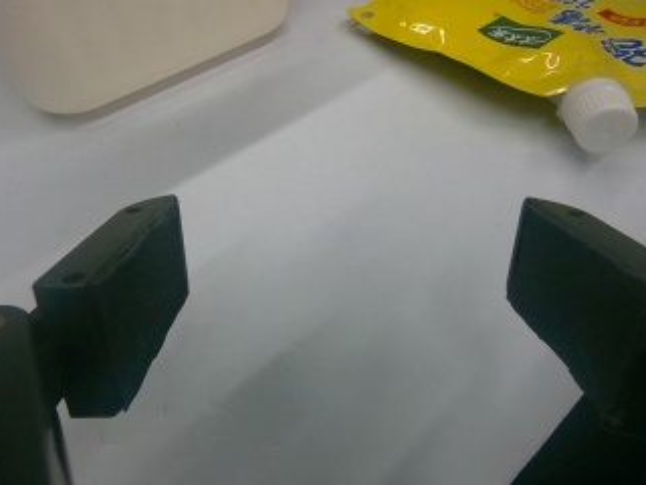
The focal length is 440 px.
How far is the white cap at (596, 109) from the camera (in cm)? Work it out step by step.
Actual size ≈ 2.8 cm
Opposite edges: (577, 83), (622, 145)
Size in pixels = sqrt((622 - 577)^2 + (145 - 83)^2) = 77 px
Distance from the camera = focal length * actual size / size in pixels = 440 * 2.8 / 77 = 16.0 cm
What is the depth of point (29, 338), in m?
0.06
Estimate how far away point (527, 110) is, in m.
0.19
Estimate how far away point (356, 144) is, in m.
0.17
